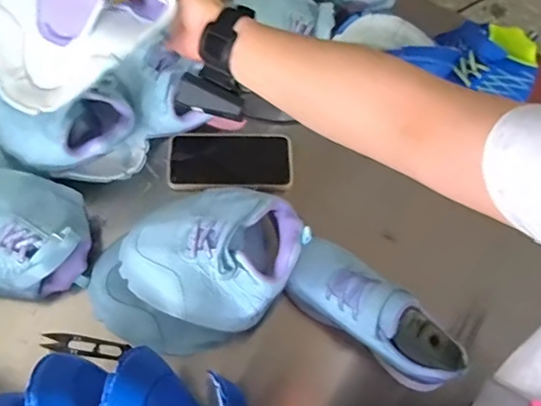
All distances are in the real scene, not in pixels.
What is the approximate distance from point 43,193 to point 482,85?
57.4 cm

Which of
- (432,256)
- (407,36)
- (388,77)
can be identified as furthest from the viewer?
(407,36)

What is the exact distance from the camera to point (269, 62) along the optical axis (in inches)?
17.40

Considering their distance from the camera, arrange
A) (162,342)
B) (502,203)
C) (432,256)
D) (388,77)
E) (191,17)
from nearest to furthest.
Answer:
(502,203)
(388,77)
(191,17)
(162,342)
(432,256)

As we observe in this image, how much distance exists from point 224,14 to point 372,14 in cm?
34.6

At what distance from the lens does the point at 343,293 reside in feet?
1.75

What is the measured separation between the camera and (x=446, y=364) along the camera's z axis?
1.655ft

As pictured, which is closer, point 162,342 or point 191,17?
point 191,17

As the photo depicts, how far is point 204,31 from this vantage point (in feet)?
1.57

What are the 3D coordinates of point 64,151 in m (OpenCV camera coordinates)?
(-0.230, -0.057, 0.551)

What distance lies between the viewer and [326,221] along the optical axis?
25.66 inches

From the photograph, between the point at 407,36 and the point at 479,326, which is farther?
the point at 407,36

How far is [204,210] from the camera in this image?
1.822 feet

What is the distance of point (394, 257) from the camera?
0.64m

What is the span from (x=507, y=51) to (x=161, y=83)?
1.502 ft

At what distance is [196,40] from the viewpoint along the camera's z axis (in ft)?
1.61

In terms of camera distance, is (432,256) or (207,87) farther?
(432,256)

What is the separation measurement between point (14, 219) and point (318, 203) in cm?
36.0

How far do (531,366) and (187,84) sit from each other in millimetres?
373

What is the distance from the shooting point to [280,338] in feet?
2.80

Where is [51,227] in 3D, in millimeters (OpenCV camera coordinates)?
(-244, 27, 547)

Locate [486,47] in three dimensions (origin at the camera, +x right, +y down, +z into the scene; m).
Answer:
(0.288, -0.207, 0.679)

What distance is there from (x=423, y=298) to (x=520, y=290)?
0.11 m
